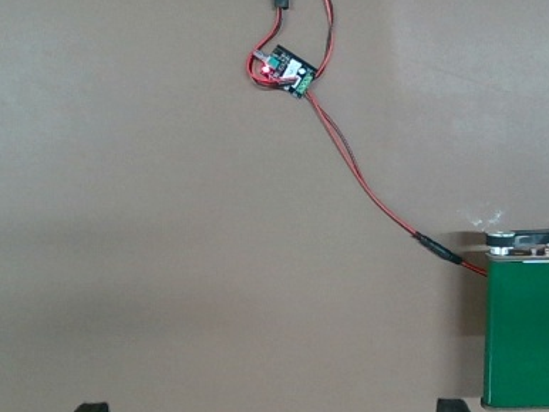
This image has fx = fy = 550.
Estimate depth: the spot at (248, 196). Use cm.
58.8 centimetres
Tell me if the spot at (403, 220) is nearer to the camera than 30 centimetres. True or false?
false
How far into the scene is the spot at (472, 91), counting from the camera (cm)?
56.7 centimetres
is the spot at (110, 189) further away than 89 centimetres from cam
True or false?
false
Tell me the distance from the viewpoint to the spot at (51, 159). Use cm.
58.9 centimetres
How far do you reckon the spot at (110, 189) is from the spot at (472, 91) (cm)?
39.5 centimetres
